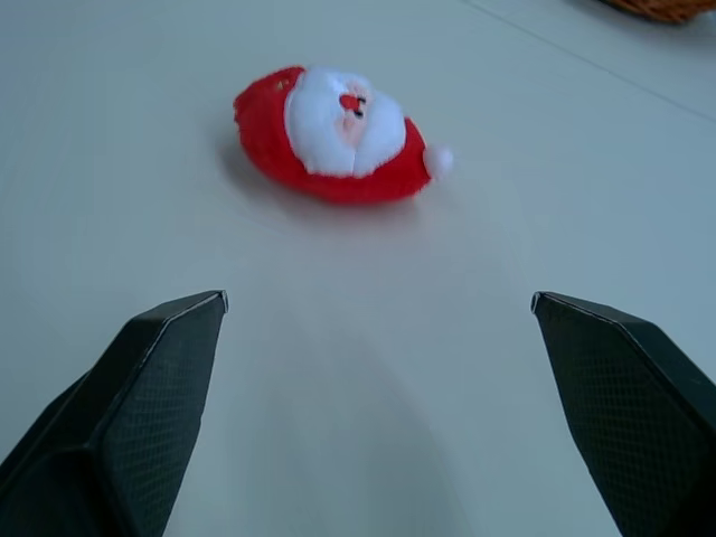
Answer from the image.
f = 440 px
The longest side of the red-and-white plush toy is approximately 9.6 cm.
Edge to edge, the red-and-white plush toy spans 5.5 cm.
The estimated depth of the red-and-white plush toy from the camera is 17.2 cm.
